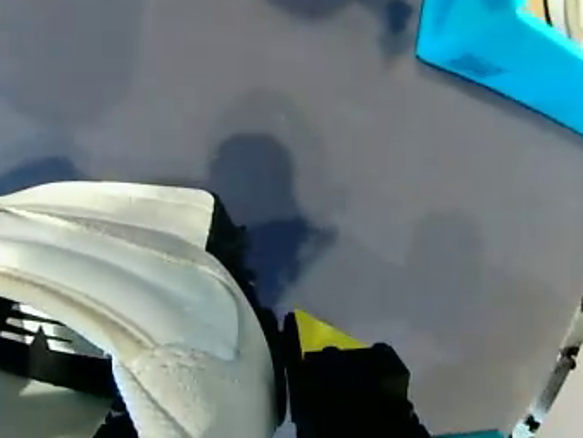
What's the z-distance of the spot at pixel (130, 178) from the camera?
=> 11.2 in
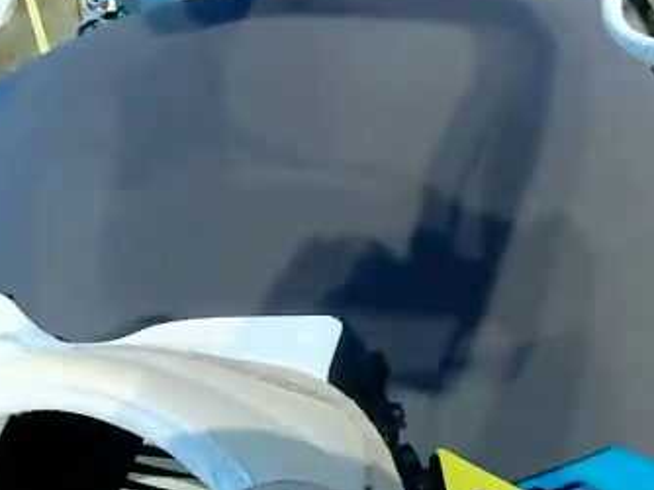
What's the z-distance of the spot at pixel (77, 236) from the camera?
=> 15.8 in
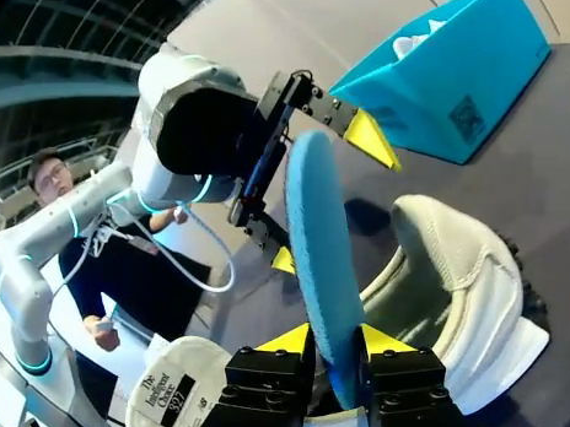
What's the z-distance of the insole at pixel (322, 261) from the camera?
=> 3.5 in
